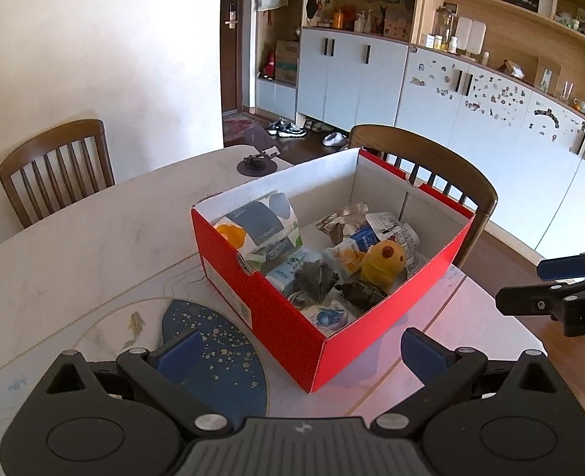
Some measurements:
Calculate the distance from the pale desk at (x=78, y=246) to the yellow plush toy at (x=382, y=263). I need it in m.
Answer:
Roughly 0.461 m.
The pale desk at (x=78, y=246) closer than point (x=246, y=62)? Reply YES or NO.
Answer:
YES
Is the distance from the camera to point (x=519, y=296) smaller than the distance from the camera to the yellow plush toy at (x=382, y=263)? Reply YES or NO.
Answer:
YES
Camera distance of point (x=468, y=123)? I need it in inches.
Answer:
About 61.5 in.
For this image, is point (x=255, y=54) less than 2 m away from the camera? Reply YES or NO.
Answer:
NO
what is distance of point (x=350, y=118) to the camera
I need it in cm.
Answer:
About 225.6 cm.
